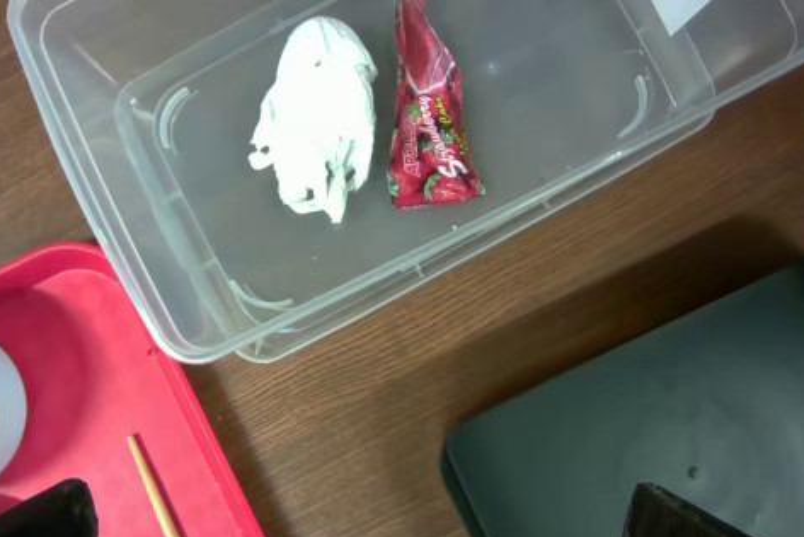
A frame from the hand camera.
To avoid crossing, the arm entering from the image's right edge should take which object, the white tissue or the red snack wrapper?
[A] the white tissue
[B] the red snack wrapper
-> B
To check whether a tray fits between them, you run a ruler from the white tissue toward the red snack wrapper. Which way in the picture does it point, right or left?
[A] right
[B] left
-> A
